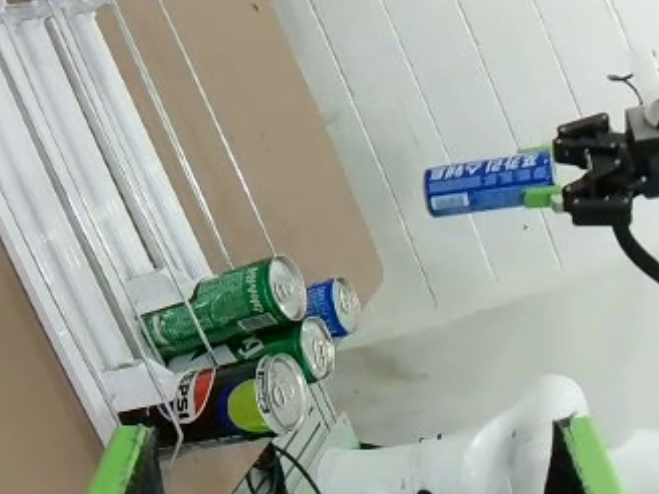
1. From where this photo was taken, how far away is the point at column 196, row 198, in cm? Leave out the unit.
71.7
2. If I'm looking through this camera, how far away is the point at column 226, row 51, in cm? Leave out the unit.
87.7
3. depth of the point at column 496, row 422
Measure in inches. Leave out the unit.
39.3
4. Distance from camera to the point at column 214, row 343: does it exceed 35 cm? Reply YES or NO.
YES
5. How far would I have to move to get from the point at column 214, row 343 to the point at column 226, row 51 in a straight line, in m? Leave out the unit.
0.458
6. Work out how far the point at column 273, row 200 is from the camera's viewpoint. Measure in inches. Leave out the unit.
34.2
